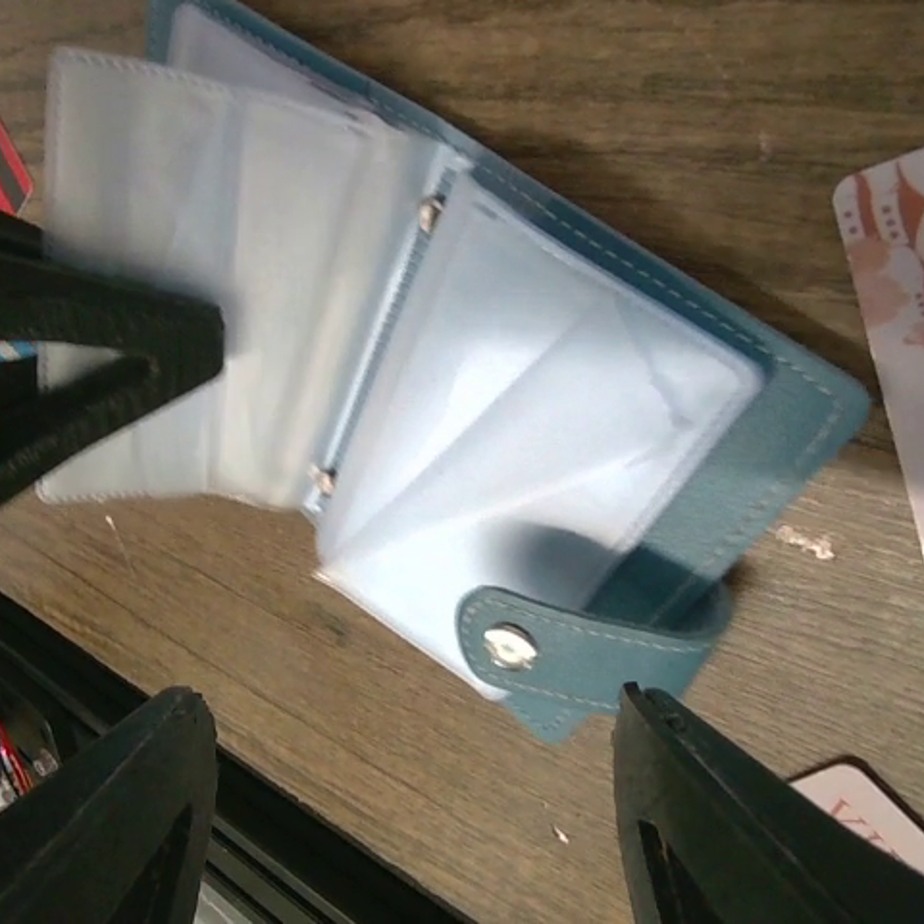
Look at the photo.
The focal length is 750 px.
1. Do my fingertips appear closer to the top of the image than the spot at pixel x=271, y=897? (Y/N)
Y.
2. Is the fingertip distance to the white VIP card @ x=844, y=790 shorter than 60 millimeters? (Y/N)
N.
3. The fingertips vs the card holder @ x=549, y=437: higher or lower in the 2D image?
Lower.
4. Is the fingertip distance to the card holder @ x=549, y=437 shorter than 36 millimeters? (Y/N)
N.
